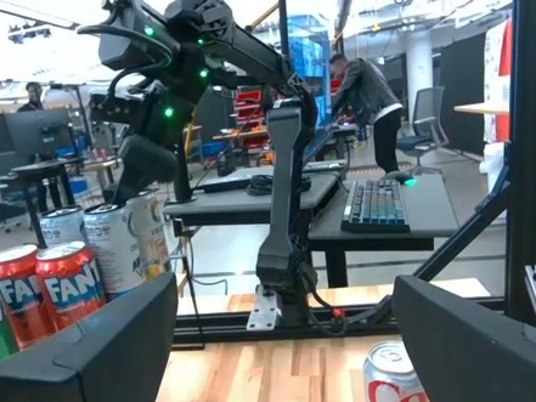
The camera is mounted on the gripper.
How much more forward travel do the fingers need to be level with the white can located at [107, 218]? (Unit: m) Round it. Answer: 0.36 m forward.
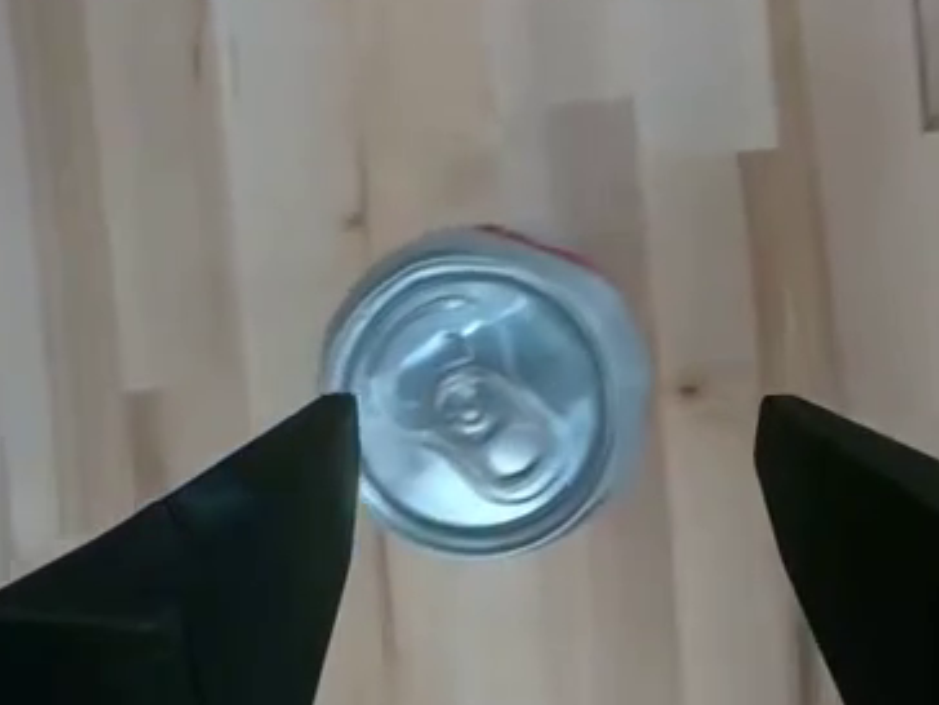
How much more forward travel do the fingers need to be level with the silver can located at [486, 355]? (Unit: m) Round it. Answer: 0.04 m forward.
